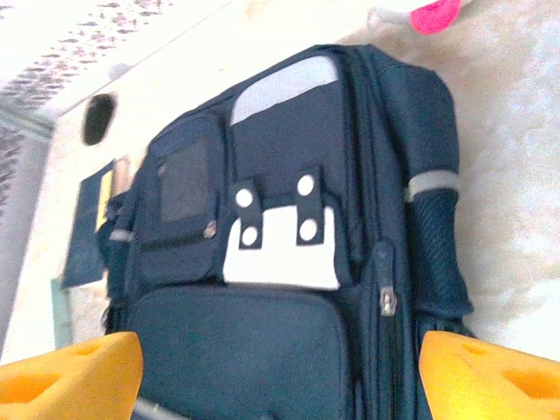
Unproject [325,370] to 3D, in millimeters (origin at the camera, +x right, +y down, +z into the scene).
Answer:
(29, 101, 223)

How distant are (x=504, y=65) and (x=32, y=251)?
785 millimetres

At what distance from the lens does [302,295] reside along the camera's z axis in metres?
0.247

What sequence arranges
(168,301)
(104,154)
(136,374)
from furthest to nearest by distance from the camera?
(104,154)
(168,301)
(136,374)

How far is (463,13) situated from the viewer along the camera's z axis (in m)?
0.305

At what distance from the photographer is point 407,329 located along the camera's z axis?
0.217 meters

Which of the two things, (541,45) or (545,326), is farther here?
(541,45)

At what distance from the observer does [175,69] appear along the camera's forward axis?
1.809 feet

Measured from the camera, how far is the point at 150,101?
571 millimetres

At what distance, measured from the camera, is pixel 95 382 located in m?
0.071

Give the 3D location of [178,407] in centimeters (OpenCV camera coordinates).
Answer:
(-8.3, 16.1, 28.7)

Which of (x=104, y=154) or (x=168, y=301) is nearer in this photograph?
(x=168, y=301)

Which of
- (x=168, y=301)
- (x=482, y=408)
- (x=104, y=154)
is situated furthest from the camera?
(x=104, y=154)

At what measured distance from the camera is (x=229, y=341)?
0.275 metres

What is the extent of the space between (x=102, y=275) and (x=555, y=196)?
1.679 feet

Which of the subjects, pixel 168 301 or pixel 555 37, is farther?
pixel 168 301

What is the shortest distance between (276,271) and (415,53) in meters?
0.230

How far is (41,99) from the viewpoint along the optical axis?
743mm

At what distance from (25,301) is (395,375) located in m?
0.677

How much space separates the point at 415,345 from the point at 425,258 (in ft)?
0.174

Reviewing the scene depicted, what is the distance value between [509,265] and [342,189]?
0.399 feet

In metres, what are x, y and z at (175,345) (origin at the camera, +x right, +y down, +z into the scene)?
(-0.092, 0.118, 0.309)

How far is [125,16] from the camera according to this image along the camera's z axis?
552mm
